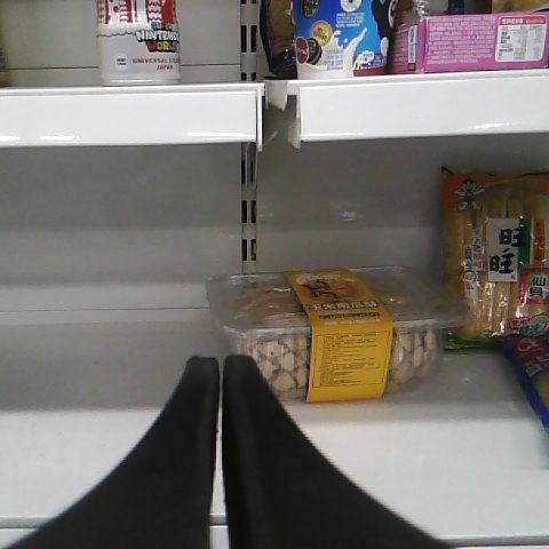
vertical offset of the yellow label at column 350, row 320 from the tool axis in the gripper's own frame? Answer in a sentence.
The gripper's vertical error to the yellow label at column 350, row 320, expressed in its own frame, is 161 mm down.
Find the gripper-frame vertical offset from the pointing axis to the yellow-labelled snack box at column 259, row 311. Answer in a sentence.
For the arm to point straight at the yellow-labelled snack box at column 259, row 311, its up/down shift in the tool frame is 171 mm down.
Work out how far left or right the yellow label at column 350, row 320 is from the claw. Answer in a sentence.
The left/right displacement of the yellow label at column 350, row 320 relative to the tool tip is 117 mm to the right.
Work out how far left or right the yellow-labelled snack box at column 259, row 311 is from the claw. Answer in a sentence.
The left/right displacement of the yellow-labelled snack box at column 259, row 311 relative to the tool tip is 40 mm to the right.
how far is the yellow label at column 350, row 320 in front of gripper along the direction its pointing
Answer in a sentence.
The forward distance from the fingertips along the tool axis to the yellow label at column 350, row 320 is 341 mm.
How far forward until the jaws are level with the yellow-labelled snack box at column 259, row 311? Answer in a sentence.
The yellow-labelled snack box at column 259, row 311 lies ahead of the gripper tips, along the gripper axis, by 380 mm.
